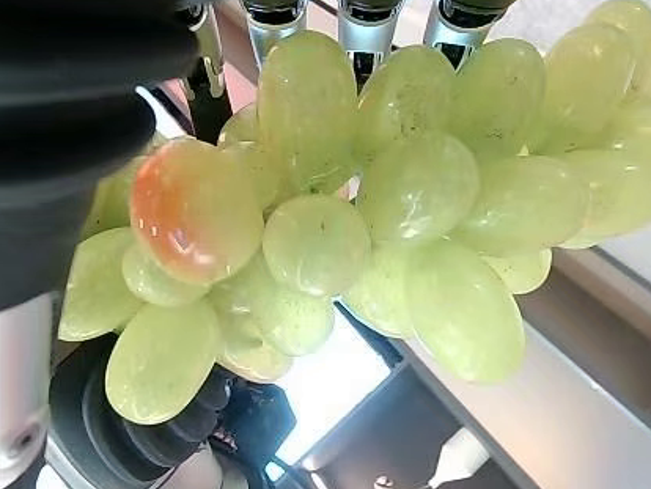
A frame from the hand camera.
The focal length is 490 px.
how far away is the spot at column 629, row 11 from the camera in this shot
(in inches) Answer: 5.5 in.
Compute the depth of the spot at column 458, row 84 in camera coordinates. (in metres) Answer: 0.111 m.
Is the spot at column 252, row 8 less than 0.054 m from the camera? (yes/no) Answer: No.
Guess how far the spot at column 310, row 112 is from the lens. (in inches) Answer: 4.0 in.
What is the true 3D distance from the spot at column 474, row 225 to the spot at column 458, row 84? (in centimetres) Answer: 3.2 cm.
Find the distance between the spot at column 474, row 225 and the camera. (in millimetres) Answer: 110 mm.
